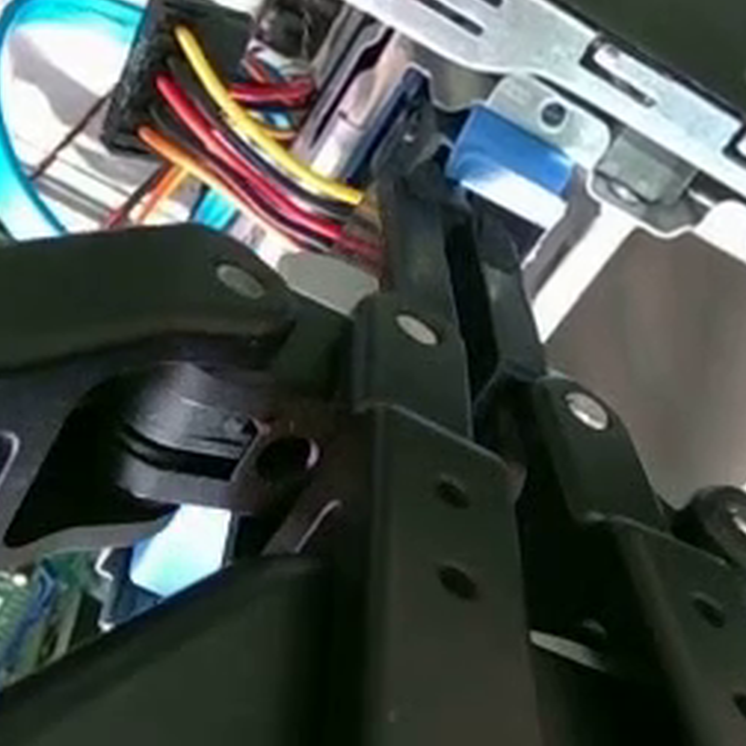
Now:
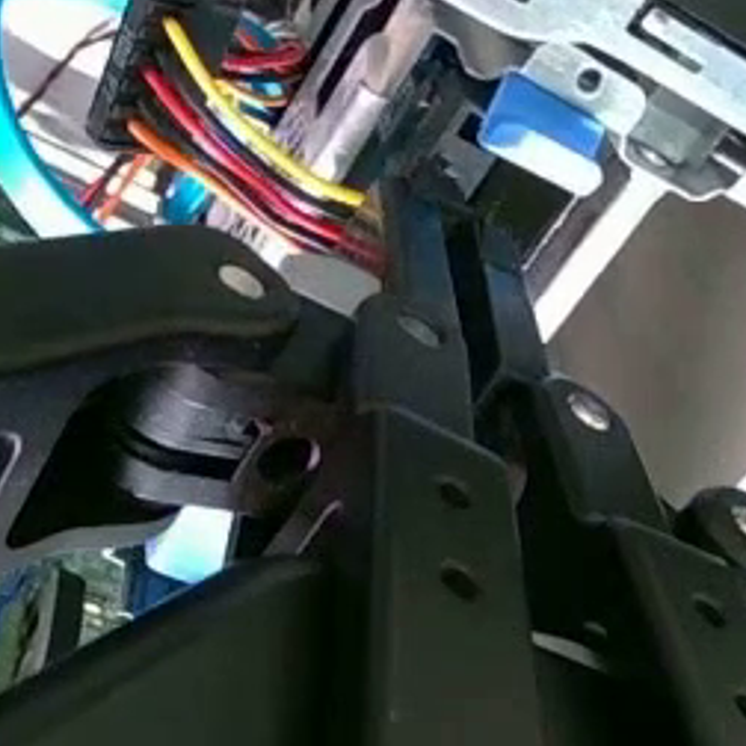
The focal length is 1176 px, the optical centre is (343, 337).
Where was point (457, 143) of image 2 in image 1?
[435, 167]
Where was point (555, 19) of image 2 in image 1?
[509, 51]
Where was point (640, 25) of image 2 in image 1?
[593, 59]
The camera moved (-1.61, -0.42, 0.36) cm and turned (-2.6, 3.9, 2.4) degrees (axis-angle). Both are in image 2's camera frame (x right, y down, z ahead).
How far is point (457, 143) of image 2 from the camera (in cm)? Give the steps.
In image 1: (435, 167)
Lens distortion: small
With the camera's turn undone = (435, 167) rotated by (2.6, -3.9, -2.4) degrees = (347, 111)
Shift in x = 347 - 457 = -110 px
Pixels from centre = 347 - 343 = 4 px
Depth = (focal length * move right - pixels from centre * move ahead) / shift = (1176 * (-1.61) - 4 * 0.36) / (-110) = (-1893.36 - 1.44) / (-110) = -1894.8 / (-110) = 17.2 cm
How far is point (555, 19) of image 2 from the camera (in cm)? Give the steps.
In image 1: (509, 51)
Lens distortion: small
With the camera's turn undone = (509, 51) rotated by (2.6, -3.9, -2.4) degrees = (416, -9)
Shift in x = 416 - 555 = -139 px
Pixels from centre = 416 - 343 = 73 px
Depth = (focal length * move right - pixels from centre * move ahead) / shift = (1176 * (-1.61) - 73 * 0.36) / (-139) = (-1893.36 - 26.28) / (-139) = -1919.64 / (-139) = 13.8 cm
